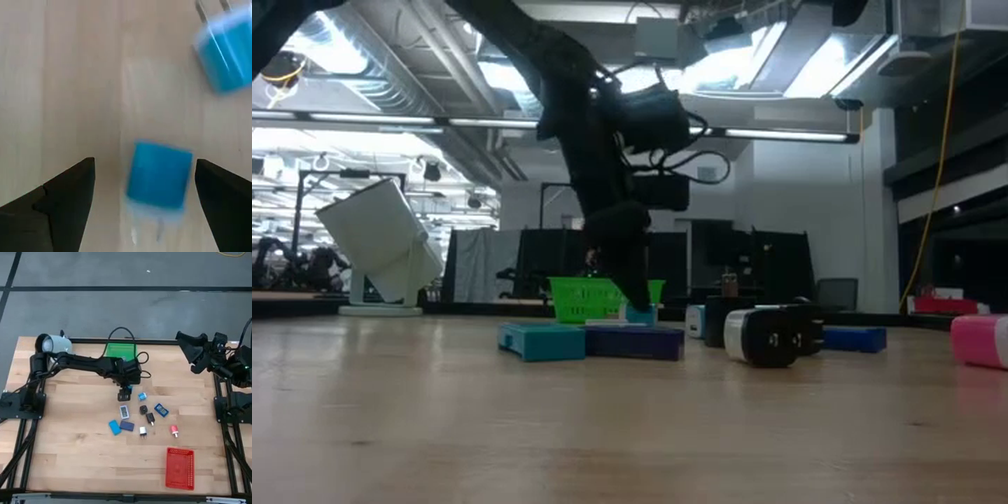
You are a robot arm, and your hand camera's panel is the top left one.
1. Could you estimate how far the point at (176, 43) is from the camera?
Estimated at 132 mm.
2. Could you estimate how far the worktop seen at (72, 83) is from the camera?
Estimated at 135 mm.
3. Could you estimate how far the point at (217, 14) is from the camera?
Estimated at 132 mm.
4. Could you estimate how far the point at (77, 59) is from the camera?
Estimated at 135 mm.
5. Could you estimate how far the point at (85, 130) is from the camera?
Estimated at 133 mm.
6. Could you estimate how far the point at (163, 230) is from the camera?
Estimated at 129 mm.
